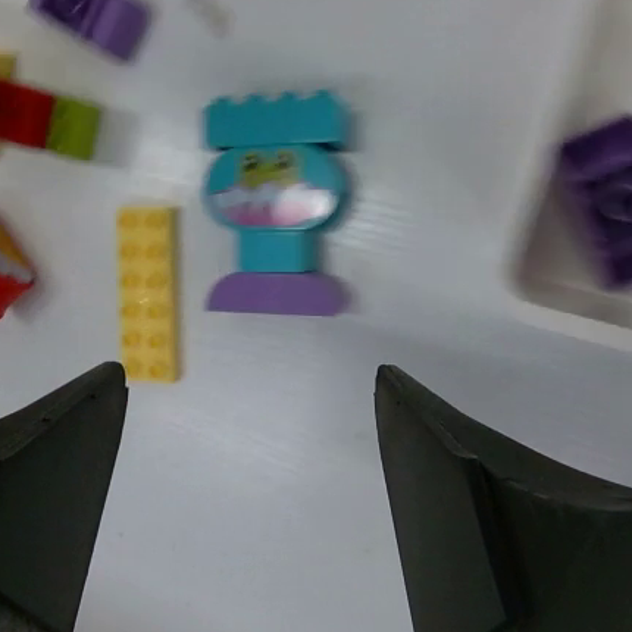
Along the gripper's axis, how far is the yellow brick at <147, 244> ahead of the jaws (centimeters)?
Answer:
13.9 cm.
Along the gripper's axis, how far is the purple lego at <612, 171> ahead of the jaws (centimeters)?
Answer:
9.1 cm.
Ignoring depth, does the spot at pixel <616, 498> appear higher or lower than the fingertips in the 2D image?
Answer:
Lower.
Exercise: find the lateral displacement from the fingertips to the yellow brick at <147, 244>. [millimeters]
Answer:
Left 60 mm.
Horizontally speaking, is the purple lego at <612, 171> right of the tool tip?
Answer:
Yes.
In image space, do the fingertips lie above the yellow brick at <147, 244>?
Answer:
No.
